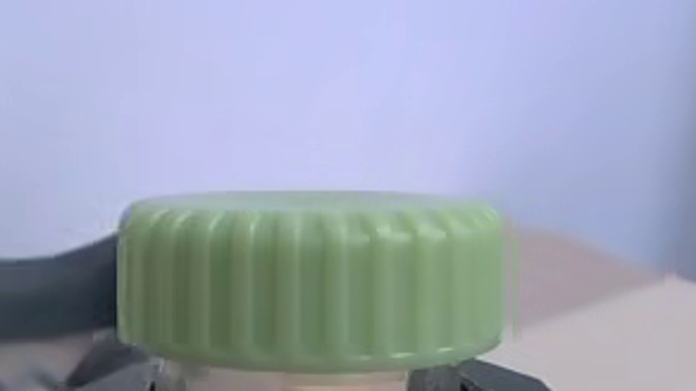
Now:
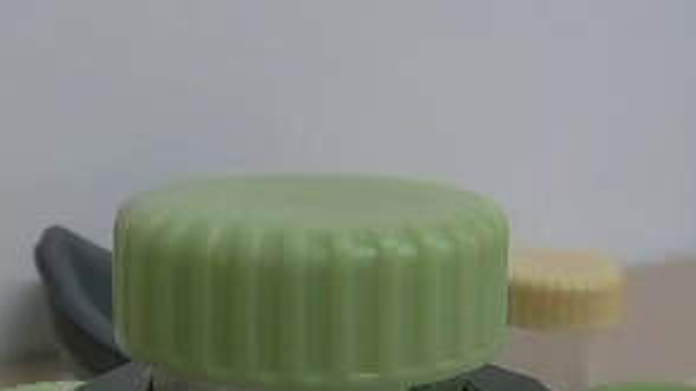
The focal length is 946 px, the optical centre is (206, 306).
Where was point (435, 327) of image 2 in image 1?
moved
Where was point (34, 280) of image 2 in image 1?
out of view
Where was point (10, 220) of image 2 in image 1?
out of view
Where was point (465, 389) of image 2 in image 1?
on the gripper
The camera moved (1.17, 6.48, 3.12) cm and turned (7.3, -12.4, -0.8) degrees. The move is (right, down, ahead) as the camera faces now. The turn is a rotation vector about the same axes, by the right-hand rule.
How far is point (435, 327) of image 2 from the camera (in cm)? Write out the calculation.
Same point in image 1: it moved, so can't triangulate
Estimated depth ≈ 7.2 cm
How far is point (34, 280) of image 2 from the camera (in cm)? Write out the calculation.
Same point in image 1: out of view, so can't triangulate
Estimated depth ≈ 54.5 cm
